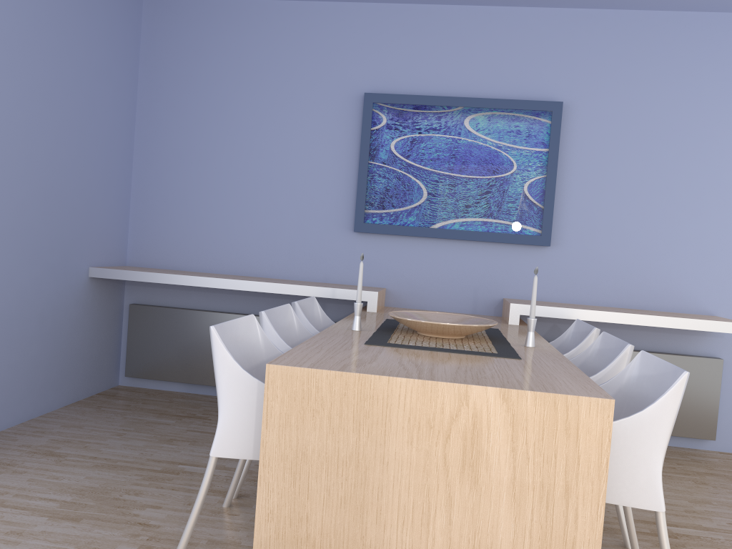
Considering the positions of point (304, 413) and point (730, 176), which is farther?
point (730, 176)

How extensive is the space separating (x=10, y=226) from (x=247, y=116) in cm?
168

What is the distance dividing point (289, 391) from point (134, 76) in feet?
10.7

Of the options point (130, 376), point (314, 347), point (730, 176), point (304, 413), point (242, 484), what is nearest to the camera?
point (304, 413)

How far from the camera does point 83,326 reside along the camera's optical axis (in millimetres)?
3953

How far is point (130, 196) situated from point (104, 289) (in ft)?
2.24

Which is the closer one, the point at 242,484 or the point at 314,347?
the point at 314,347

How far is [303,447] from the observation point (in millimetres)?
1884

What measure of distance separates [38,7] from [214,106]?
1.24 metres

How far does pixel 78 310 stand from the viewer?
389cm

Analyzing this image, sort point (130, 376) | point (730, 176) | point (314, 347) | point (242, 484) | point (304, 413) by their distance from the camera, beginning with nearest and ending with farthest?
1. point (304, 413)
2. point (314, 347)
3. point (242, 484)
4. point (730, 176)
5. point (130, 376)

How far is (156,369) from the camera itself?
14.2 ft

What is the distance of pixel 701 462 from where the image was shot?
3.68 m

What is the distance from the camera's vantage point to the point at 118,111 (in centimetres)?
415

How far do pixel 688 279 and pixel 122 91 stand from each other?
3.83m

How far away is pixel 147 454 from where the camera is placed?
3107 millimetres

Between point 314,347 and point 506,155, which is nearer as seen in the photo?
point 314,347

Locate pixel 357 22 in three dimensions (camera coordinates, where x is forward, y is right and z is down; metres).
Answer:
(4.17, -0.05, -1.66)

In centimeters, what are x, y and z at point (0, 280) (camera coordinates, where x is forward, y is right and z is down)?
(319, -184, 3)

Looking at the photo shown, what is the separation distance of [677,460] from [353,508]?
8.60 feet

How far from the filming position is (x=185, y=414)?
3856 millimetres

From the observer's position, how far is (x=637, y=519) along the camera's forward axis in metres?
2.77

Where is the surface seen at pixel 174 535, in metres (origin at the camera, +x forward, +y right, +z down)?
(2.29, -0.69, 0.94)
